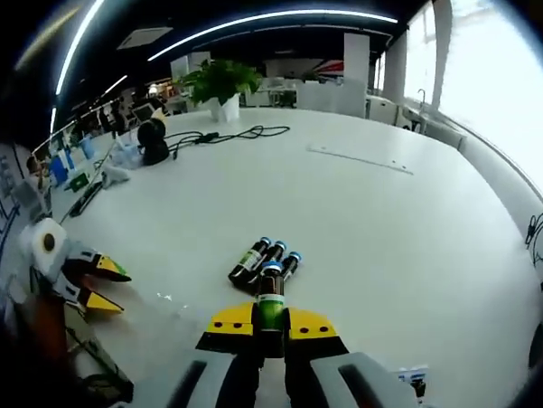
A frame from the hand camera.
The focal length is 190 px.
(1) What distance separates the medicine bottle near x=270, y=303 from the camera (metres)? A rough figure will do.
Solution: Somewhere near 0.10 metres.
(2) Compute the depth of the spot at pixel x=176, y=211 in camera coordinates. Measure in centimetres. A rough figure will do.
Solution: It's roughly 31 centimetres from the lens.
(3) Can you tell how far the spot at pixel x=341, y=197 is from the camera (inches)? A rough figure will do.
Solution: The depth is 12 inches.
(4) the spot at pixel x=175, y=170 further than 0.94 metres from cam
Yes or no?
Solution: No
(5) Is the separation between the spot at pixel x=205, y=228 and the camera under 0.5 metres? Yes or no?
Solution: Yes
